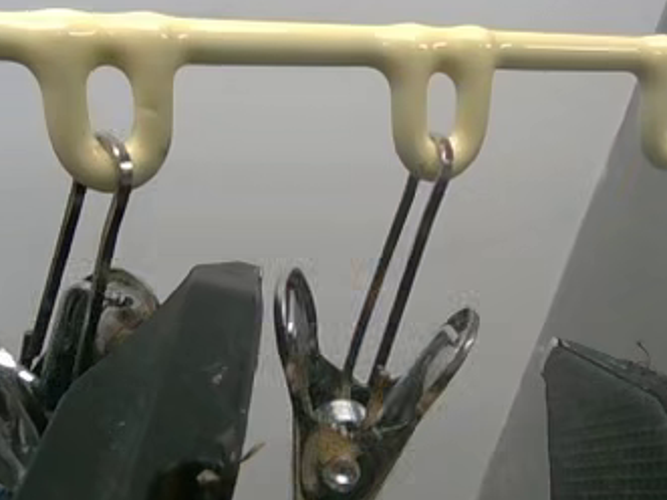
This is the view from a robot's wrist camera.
> Figure out whether the spot at x=65, y=91 or the spot at x=166, y=367 is nearer the camera.
spot at x=166, y=367
> Figure out whether the spot at x=23, y=418 or the spot at x=75, y=418 is nearer the camera.
spot at x=75, y=418
> Figure out whether the spot at x=115, y=158 or the spot at x=158, y=452 is nearer the camera.
spot at x=158, y=452
> Estimate how far from the lens the spot at x=212, y=416 is. Give it in millimeters. No need to be exact. Digits only.
70
